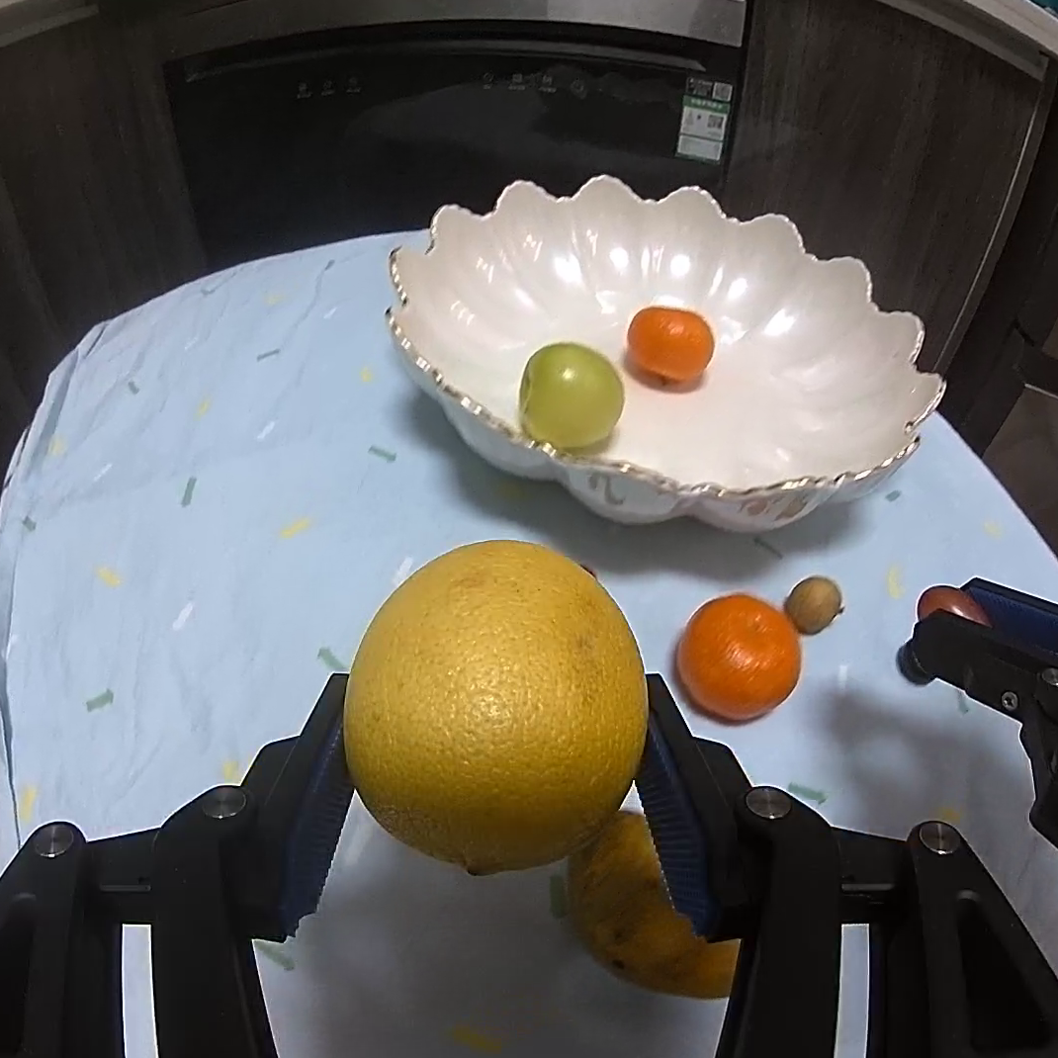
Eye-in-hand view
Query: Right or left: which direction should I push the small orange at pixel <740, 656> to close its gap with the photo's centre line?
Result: left
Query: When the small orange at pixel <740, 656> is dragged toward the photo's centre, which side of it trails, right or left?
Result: right
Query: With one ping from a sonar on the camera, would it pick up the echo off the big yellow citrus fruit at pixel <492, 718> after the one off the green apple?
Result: no
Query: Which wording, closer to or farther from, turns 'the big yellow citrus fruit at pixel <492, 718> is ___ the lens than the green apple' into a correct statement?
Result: closer to
